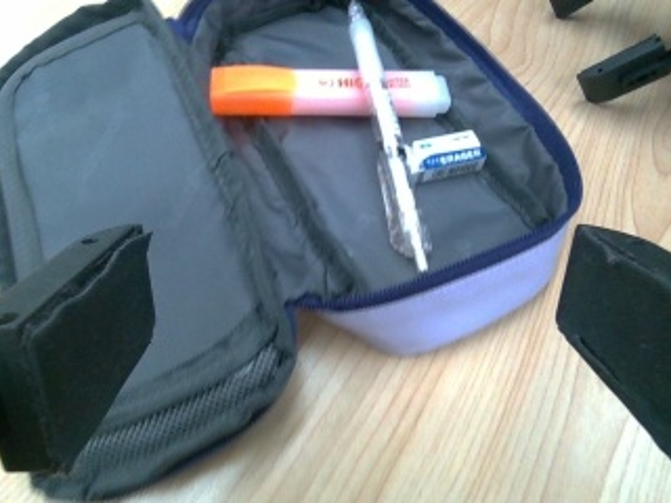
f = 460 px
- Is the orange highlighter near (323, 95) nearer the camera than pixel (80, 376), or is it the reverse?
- Pixel (80, 376).
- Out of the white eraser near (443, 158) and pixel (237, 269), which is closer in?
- Pixel (237, 269).
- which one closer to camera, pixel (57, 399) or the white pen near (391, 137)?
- Pixel (57, 399).
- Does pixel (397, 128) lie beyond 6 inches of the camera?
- Yes.
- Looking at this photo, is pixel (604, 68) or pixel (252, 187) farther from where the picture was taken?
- Pixel (604, 68).
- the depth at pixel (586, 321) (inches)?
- ~3.5 inches.
